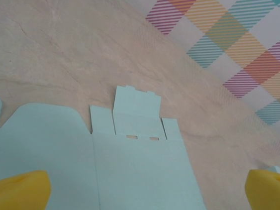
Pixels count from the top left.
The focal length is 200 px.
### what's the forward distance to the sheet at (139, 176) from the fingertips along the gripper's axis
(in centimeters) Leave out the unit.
13.5

